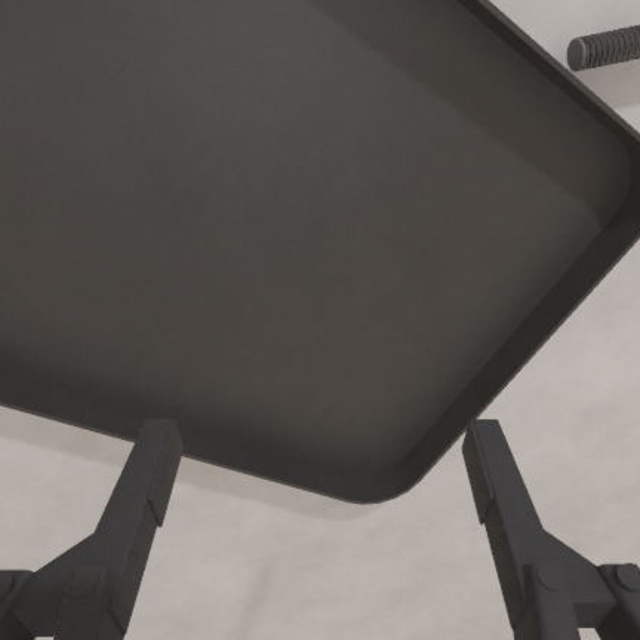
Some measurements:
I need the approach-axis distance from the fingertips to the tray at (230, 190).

about 3.9 inches

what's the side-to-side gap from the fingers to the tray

left by 1.5 inches

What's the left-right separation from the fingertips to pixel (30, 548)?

left by 6.5 inches

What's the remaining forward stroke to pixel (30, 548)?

about 2.3 inches

